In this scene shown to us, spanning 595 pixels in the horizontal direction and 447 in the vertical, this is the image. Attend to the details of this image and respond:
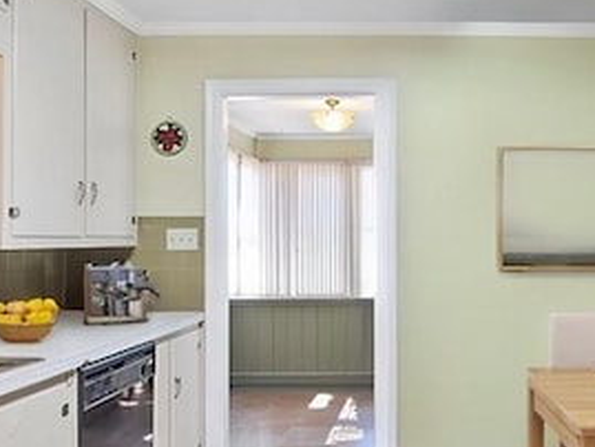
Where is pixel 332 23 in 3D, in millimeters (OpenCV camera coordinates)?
(209, -1085, 3873)

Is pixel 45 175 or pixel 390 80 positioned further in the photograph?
pixel 390 80

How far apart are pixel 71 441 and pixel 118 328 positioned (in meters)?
0.81

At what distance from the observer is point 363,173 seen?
253 inches

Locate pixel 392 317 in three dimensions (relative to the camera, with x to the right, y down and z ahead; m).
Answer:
(0.53, 0.51, 3.80)

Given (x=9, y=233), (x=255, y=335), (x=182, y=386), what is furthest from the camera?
(x=255, y=335)

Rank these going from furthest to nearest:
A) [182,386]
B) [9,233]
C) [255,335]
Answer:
[255,335], [182,386], [9,233]

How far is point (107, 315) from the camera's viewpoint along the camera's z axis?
11.6ft

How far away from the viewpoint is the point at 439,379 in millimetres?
3790

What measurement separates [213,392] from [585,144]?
2.44 metres

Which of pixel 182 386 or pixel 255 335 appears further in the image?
pixel 255 335

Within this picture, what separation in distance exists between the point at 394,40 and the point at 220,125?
3.50 feet

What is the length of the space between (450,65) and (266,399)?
330 centimetres

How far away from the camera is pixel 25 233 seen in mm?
2989

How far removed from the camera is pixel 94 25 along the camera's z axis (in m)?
3.59

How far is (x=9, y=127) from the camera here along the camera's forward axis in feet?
9.49

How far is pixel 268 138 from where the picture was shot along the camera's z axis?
6723 millimetres

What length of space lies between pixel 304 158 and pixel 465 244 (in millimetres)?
3057

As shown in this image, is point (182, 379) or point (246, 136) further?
point (246, 136)

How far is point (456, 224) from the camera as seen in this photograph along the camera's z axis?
379 centimetres

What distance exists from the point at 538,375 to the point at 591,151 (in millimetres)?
1533

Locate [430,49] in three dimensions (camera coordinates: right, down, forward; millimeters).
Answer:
(738, -957, 3829)

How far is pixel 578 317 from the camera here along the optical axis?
3039mm
